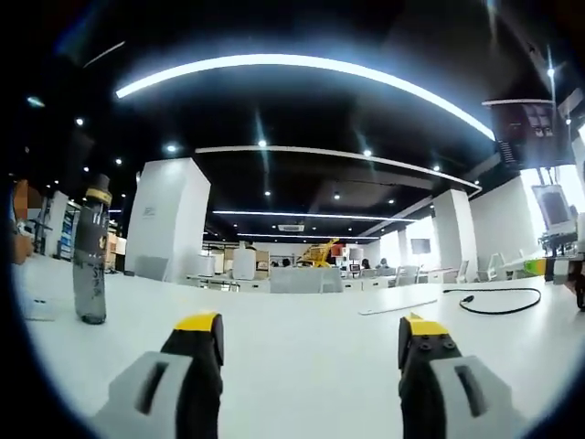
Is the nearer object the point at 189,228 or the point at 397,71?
the point at 397,71

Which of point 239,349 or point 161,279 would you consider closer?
point 239,349

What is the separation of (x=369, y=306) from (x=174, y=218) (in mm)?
2712

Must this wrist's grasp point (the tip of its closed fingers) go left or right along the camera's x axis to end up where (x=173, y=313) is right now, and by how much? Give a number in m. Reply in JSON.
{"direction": "left", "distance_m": 0.349}

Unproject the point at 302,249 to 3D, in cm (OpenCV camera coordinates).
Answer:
(-17.9, 74.8, 595.9)

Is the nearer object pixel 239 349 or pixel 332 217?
pixel 239 349

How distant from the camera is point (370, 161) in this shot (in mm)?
3437

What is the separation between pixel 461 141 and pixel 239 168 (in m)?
4.350

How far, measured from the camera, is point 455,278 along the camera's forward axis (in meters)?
2.887

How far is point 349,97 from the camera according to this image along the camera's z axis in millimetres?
2083

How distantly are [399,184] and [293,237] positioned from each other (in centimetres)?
345.5

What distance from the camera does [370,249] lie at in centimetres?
633.3

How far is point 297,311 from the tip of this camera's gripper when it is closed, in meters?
0.508

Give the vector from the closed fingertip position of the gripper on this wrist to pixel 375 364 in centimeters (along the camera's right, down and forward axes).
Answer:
(9.3, 13.6, 7.4)

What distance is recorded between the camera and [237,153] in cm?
317.1

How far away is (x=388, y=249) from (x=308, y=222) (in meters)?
2.970

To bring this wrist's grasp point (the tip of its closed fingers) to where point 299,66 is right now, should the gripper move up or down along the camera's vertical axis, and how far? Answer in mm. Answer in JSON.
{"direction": "up", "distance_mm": 1837}

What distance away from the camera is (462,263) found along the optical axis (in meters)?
2.629

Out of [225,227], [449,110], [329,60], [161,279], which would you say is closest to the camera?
[161,279]

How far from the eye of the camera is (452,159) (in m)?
2.978

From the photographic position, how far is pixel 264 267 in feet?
10.616

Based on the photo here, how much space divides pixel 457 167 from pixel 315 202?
3.758 m

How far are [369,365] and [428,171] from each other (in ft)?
12.936

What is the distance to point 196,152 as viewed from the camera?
2.626 m

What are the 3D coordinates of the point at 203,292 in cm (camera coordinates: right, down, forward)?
(-53.6, 34.4, 84.7)

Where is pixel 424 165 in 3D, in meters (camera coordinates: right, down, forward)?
(2.409, -1.236, 3.344)

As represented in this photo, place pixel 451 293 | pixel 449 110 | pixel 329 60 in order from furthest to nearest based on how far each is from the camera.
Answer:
pixel 449 110 > pixel 329 60 > pixel 451 293
